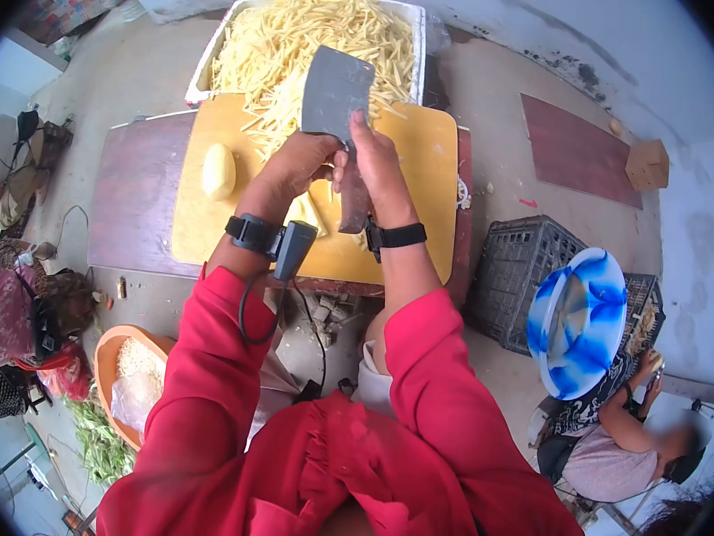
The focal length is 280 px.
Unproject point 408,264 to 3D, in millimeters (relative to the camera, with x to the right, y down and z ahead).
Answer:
(58, -4, 304)

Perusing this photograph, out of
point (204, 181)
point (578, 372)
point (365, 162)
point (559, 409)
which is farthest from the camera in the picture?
point (559, 409)

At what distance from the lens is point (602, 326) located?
1.826ft

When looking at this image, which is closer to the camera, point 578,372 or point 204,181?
point 204,181

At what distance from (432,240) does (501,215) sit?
0.479m

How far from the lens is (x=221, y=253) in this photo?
0.896 feet

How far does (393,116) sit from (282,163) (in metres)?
0.358

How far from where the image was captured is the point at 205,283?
0.259m

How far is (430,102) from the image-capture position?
31.35 inches

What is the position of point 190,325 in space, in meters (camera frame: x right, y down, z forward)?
(-0.179, 0.061, 0.250)

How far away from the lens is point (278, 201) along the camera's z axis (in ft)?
0.970

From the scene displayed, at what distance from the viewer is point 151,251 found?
499mm

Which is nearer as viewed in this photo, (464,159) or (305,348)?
(464,159)

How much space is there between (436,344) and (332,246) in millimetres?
300

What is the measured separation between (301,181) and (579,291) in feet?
2.642

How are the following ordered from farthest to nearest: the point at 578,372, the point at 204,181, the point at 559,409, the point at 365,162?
the point at 559,409 > the point at 578,372 > the point at 204,181 > the point at 365,162

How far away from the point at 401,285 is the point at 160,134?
67.7 cm

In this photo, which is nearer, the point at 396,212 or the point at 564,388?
the point at 396,212

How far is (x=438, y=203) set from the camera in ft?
1.739

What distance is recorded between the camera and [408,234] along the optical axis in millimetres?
299

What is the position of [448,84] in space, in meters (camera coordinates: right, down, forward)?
(0.335, -0.673, 0.799)

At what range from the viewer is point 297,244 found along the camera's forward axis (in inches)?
11.78

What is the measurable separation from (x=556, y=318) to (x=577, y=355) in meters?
0.160
